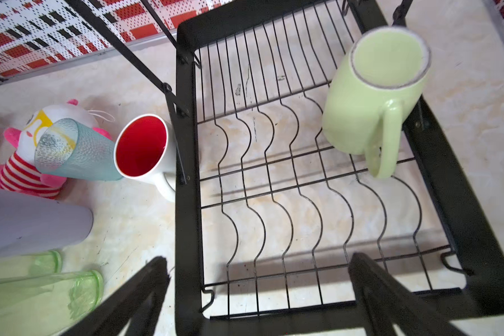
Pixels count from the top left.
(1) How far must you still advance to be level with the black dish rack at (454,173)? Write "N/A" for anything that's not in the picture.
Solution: 0.093 m
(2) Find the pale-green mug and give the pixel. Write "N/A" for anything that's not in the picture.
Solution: (375,94)
